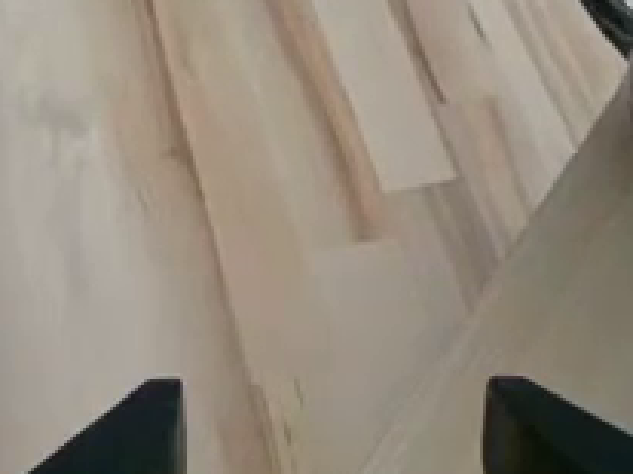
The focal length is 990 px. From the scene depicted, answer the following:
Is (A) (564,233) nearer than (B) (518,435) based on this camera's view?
No

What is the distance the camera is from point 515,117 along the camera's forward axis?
1.846 feet

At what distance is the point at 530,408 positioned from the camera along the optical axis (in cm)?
9.8

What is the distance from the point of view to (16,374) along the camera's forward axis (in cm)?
45.5

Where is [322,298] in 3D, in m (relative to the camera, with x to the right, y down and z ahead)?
(0.002, 0.030, 0.492)

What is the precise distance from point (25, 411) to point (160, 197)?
132 mm

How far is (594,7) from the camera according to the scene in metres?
0.342

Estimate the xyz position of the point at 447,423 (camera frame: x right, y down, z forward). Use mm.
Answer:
(40, 58, 311)

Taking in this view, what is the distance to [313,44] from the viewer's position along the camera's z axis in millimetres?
578

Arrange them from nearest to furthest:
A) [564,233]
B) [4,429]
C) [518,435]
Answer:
[518,435], [564,233], [4,429]

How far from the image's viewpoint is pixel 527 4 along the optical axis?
61.1 centimetres

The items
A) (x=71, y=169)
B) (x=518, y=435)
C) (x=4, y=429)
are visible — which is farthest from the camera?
(x=71, y=169)

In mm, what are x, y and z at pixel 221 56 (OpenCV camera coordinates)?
(-56, -103, 567)

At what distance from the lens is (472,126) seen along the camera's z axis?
0.557 metres

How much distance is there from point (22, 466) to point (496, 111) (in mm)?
317

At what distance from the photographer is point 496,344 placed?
32.8cm

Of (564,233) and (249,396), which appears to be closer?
(564,233)

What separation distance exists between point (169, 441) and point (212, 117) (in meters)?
0.465

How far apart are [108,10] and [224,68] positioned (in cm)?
8.1

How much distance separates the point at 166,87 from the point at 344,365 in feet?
0.626

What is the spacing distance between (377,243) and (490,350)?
19.1 centimetres

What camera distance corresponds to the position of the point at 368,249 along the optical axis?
509 mm
